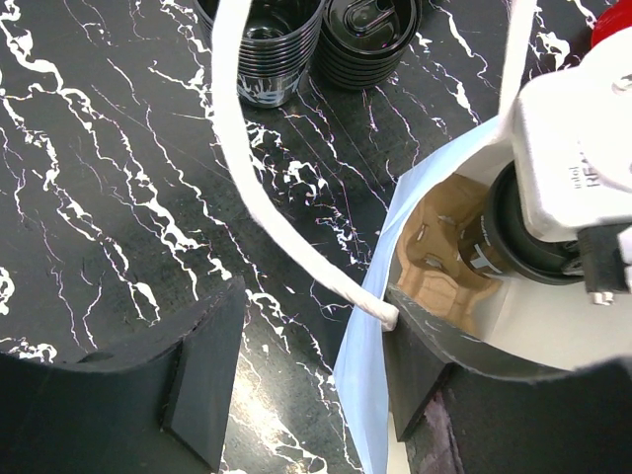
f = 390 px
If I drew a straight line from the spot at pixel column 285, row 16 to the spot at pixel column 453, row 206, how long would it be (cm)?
21.6
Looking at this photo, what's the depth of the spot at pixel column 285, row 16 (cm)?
31.6
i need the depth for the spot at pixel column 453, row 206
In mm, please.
342
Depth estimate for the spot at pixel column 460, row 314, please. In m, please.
0.345
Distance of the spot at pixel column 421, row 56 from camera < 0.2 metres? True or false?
False.
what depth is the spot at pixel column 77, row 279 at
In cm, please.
35.2
